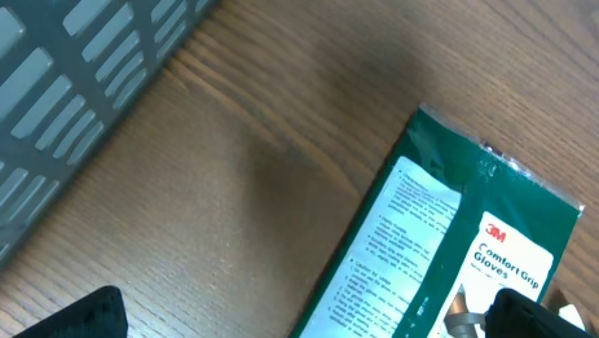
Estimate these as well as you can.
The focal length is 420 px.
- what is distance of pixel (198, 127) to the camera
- 0.279 m
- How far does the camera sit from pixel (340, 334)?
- 0.252 m
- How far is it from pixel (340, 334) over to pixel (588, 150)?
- 0.242 m
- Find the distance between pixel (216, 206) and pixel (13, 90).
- 0.155 m
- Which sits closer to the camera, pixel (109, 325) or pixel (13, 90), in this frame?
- pixel (109, 325)
